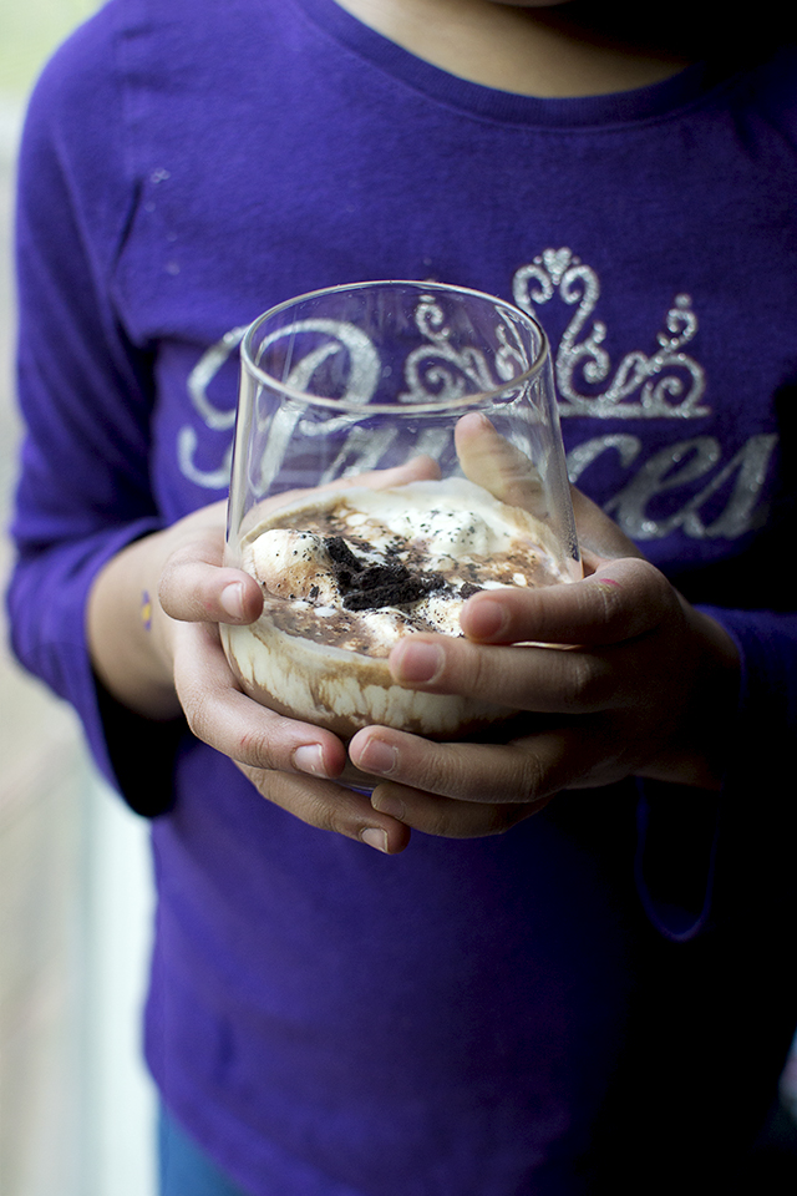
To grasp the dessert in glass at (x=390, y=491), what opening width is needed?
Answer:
88 millimetres
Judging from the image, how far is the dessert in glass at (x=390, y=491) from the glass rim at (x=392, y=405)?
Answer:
37 millimetres
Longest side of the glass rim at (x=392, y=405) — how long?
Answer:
72 millimetres
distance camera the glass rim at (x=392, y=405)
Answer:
316 millimetres
